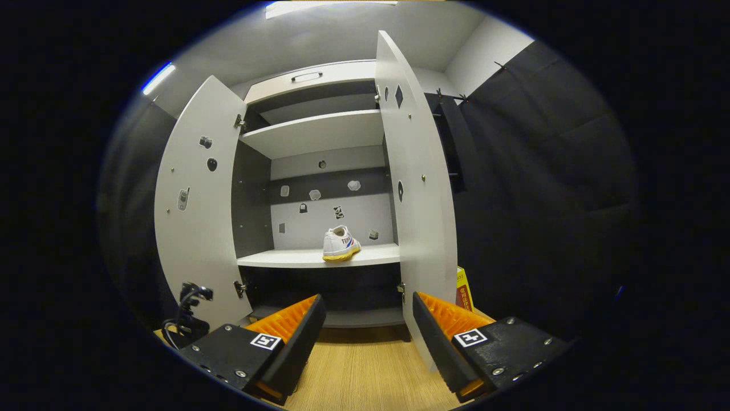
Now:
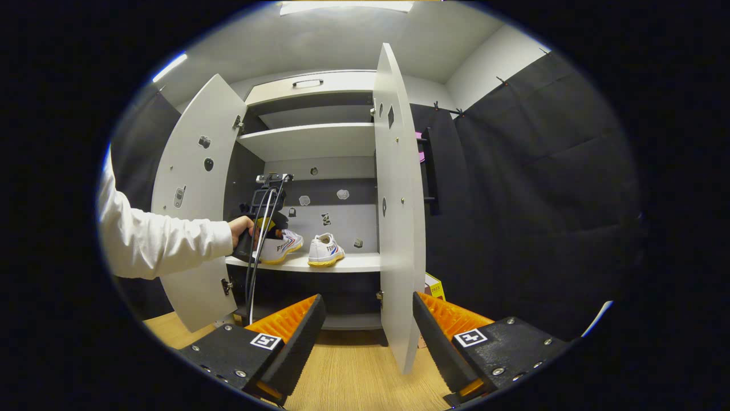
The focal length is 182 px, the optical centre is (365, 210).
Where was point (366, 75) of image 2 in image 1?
[366, 64]
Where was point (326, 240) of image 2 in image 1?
[340, 232]
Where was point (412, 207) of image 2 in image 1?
[435, 183]
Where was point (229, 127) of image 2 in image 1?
[230, 126]
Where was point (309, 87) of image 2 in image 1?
[308, 80]
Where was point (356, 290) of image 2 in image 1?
[375, 283]
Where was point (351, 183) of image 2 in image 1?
[361, 173]
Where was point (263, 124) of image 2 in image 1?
[265, 122]
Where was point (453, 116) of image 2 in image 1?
[457, 102]
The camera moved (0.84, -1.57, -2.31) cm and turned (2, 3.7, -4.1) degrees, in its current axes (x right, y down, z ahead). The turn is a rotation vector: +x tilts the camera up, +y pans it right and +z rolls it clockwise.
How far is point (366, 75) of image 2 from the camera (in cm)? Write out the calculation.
Same point in image 1: (366, 64)
Lens distortion: too large to triangulate
Estimated depth ≈ 50.6 cm
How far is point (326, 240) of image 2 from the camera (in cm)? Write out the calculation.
Same point in image 1: (340, 232)
Lens distortion: small
Corrected for the turn = (340, 232) rotated by (-2, -3.7, 4.1) degrees = (326, 236)
Disparity in y = 236 - 240 = -4 px, too small to triangulate
Estimated depth ≈ 53.1 cm
